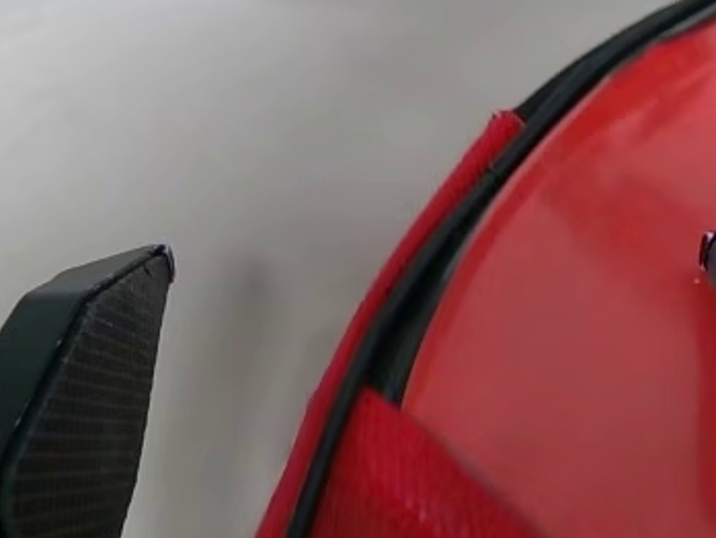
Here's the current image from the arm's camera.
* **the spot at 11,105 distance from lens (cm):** 14.8
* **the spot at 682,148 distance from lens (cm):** 11.6
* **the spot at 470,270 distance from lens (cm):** 10.7
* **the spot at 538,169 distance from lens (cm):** 11.3
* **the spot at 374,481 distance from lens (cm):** 9.3
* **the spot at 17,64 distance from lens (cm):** 15.3
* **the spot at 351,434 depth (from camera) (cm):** 9.8
